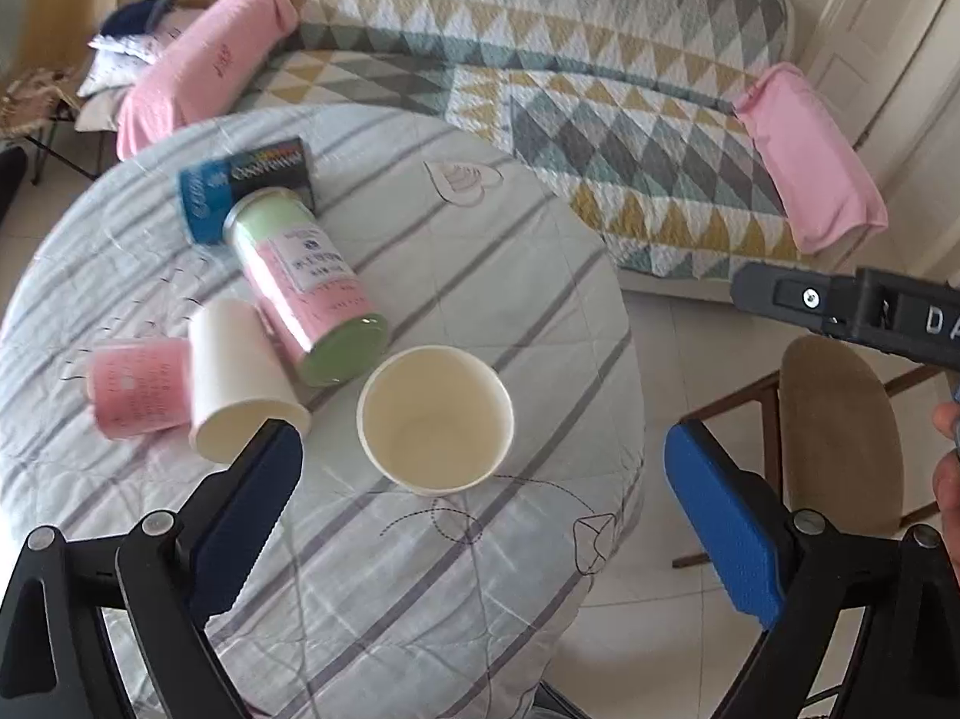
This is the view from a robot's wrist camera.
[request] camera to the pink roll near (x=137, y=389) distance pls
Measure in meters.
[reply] 0.229 meters
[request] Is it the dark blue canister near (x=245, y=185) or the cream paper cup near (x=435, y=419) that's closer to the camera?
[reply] the cream paper cup
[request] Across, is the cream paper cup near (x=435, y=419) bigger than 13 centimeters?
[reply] no
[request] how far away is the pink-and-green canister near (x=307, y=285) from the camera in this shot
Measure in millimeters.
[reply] 273 millimeters
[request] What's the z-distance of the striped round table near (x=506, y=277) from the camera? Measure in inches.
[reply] 14.7 inches
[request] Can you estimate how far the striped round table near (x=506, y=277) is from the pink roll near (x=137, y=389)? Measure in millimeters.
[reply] 279 millimeters
